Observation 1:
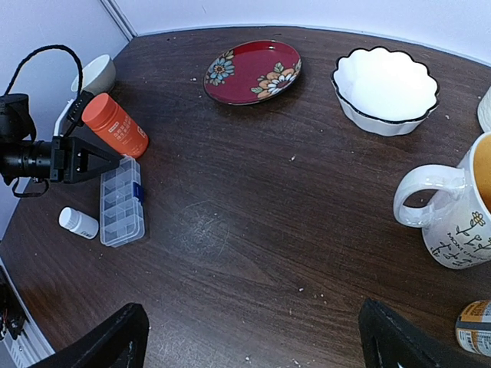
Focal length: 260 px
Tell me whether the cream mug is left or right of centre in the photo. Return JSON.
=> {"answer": "right"}
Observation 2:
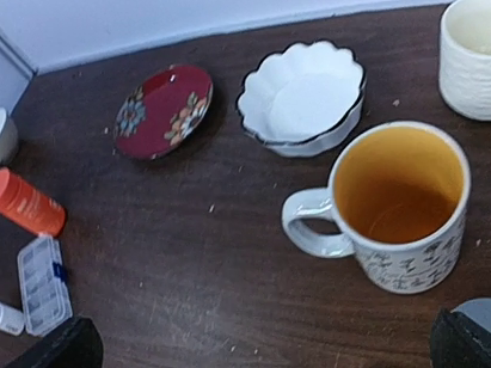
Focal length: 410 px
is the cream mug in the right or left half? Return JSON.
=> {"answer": "right"}
